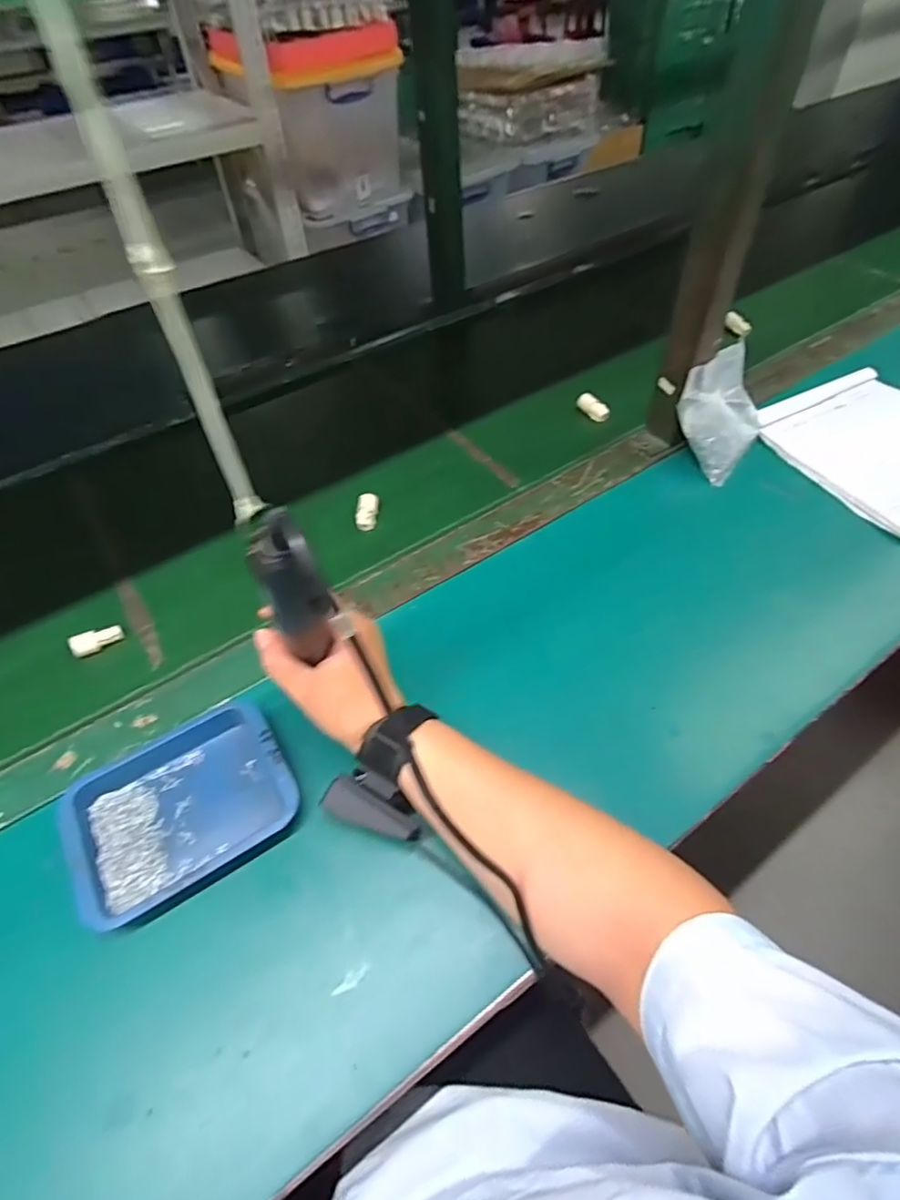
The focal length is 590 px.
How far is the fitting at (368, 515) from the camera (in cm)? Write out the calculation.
Endpoints: (370, 492), (364, 532)
Real span ≈ 4.5 cm
Span in the image = √((370 - 364)² + (532 - 492)²) = 40 px
Distance = focal length · real span / span in the image = 590 · 4.5 / 40 = 66.4 cm
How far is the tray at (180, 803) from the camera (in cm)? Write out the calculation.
Endpoints: (71, 879), (288, 762)
Real span ≈ 18.9 cm
Span in the image = √((288 - 71)² + (879 - 762)²) = 247 px
Distance = focal length · real span / span in the image = 590 · 18.9 / 247 = 45.1 cm
